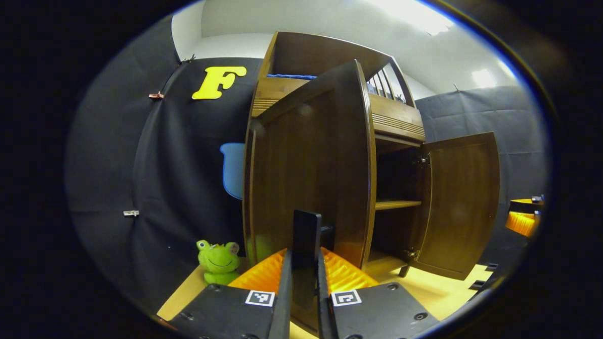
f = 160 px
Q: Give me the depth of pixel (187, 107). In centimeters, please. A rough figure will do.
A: 67 centimeters.
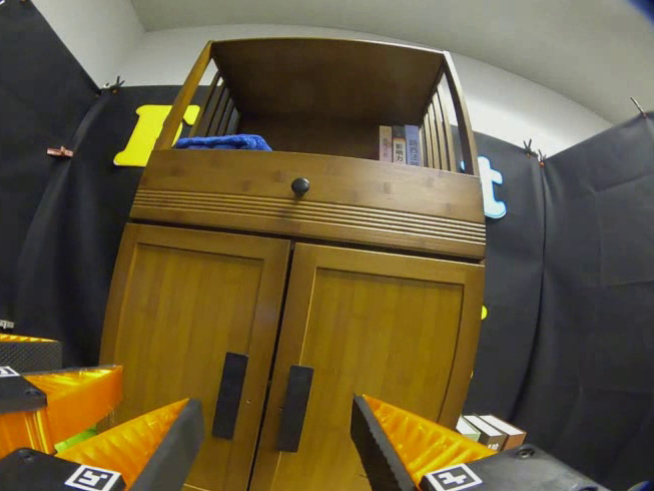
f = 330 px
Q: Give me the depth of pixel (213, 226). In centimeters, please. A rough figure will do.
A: 45 centimeters.
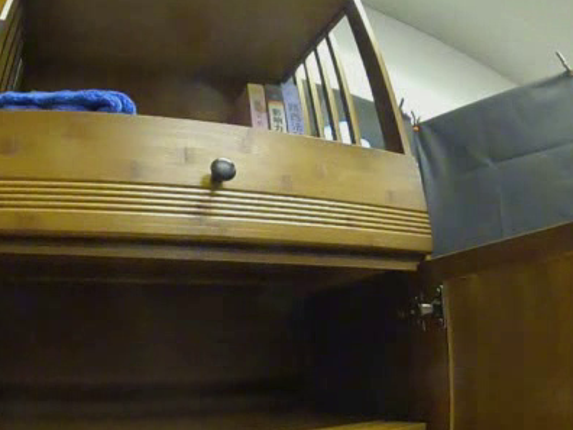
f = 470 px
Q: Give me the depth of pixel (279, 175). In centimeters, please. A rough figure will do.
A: 51 centimeters.
